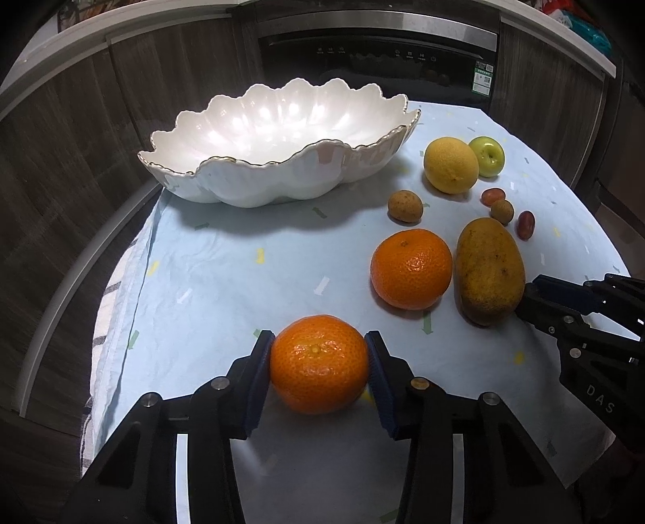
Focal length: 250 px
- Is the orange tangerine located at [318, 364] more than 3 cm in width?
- yes
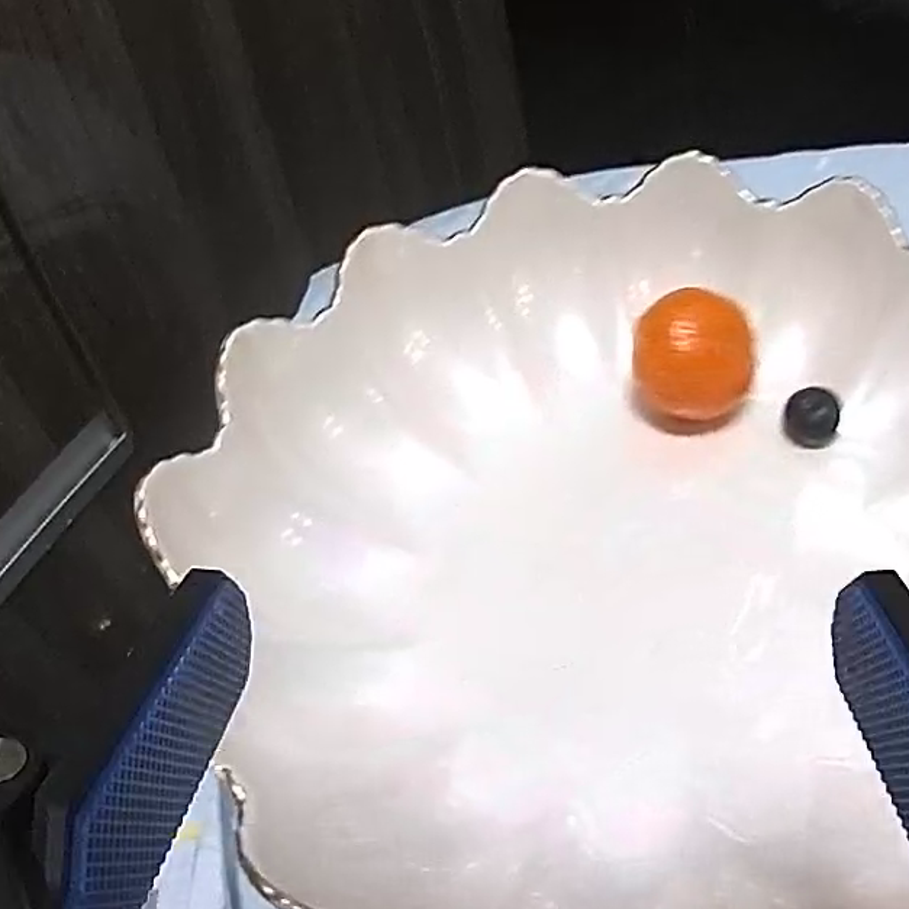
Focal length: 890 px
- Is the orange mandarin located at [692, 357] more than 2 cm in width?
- yes
